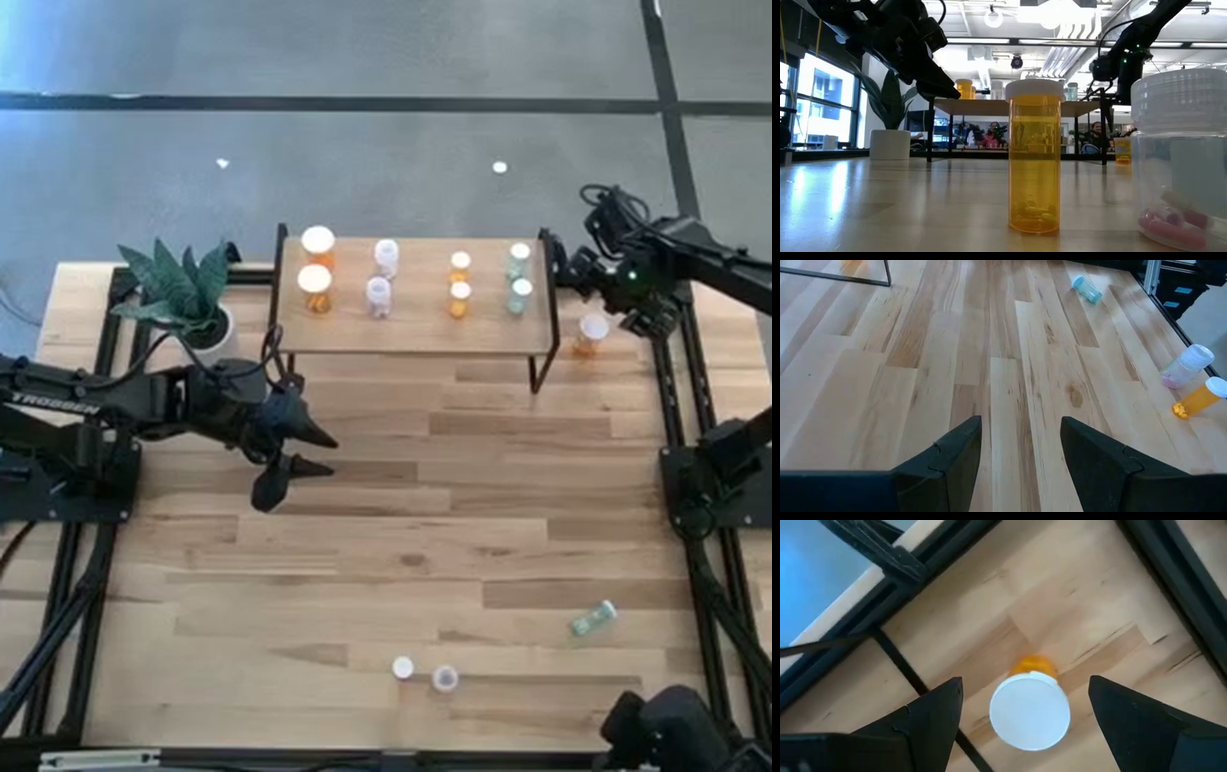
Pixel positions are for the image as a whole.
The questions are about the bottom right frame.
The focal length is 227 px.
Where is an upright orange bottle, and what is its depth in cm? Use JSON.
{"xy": [1031, 709], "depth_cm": 12.6}
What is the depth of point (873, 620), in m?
0.185
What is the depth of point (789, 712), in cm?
23.3
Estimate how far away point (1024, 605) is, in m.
0.185
